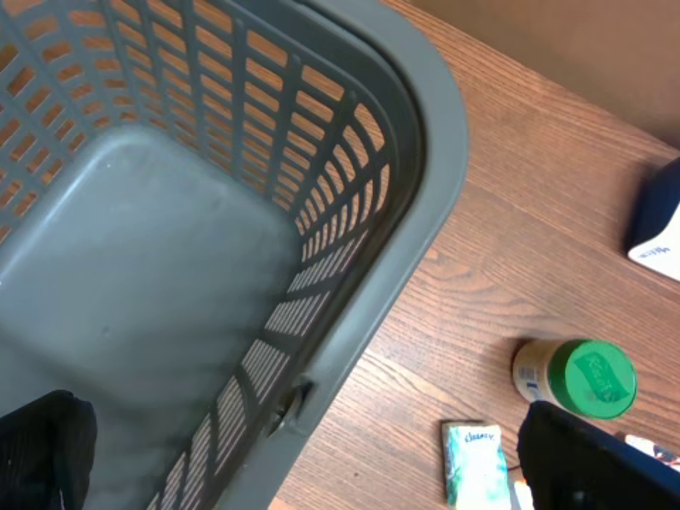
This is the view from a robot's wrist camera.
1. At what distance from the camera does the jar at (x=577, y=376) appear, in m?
0.401 metres
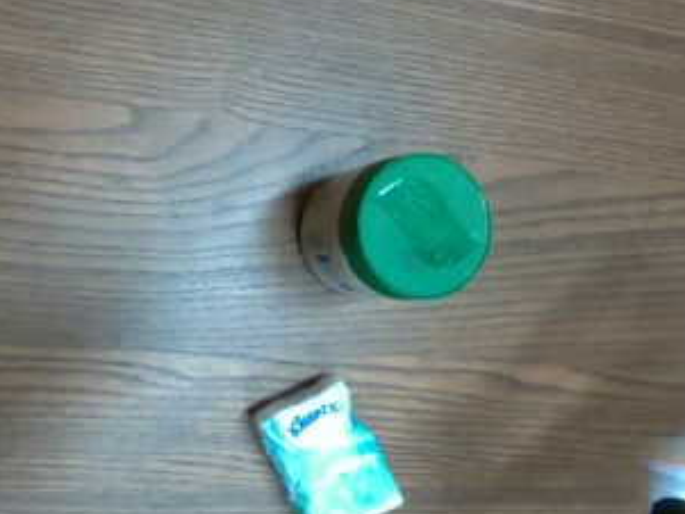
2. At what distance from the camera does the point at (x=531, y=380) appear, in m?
0.447 metres
